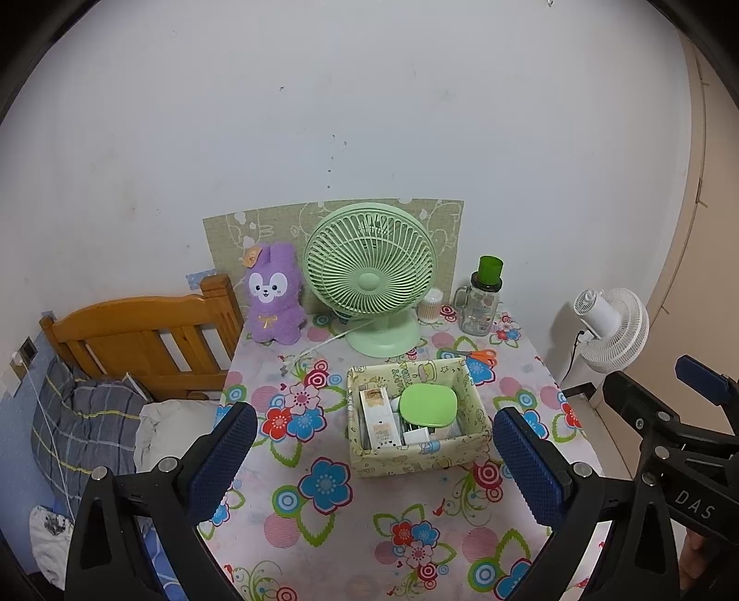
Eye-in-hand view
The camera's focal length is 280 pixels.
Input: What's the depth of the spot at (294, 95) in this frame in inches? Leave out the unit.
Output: 15.8
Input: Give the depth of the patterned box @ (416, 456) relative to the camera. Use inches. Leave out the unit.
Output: 13.6
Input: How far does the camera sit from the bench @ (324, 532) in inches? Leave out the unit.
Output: 12.8
